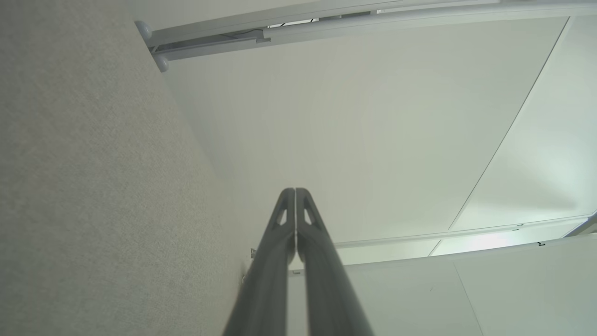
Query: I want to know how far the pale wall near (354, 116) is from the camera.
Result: It's 0.685m away.
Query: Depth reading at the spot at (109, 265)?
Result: Depth: 0.185m.
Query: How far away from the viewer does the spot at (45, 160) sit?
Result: I'd say 0.143m.
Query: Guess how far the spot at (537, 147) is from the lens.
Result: I'd estimate 0.758m.
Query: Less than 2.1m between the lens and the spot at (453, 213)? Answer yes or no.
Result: yes
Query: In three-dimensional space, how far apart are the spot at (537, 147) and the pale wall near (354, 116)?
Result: Estimated: 0.671m.
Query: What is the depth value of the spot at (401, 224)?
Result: It's 1.076m away.
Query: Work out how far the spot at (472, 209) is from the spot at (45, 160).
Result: Roughly 1.289m.
